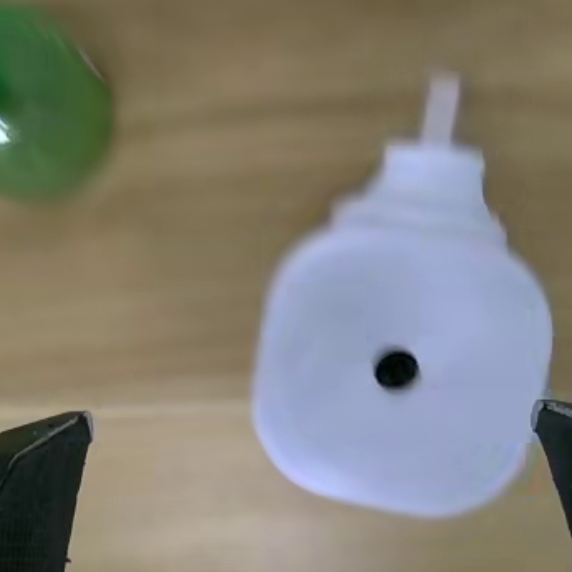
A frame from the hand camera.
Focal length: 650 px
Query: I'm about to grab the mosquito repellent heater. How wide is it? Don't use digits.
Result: five centimetres
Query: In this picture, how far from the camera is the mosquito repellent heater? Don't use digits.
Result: thirteen centimetres
